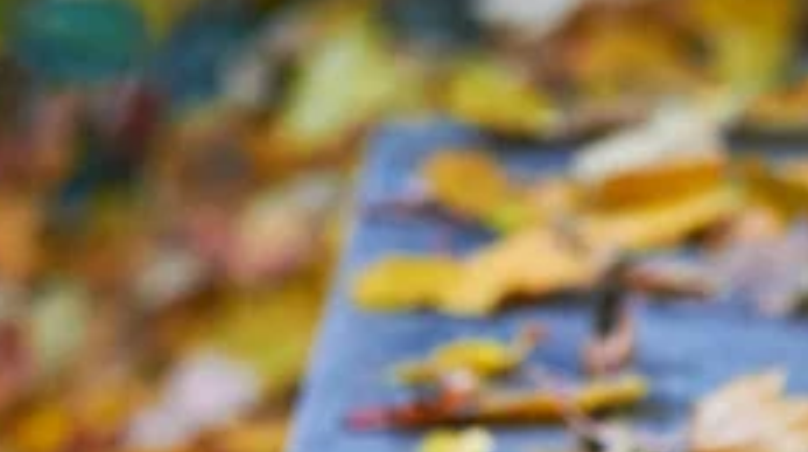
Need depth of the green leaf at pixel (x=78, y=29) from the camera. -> 2.34 m
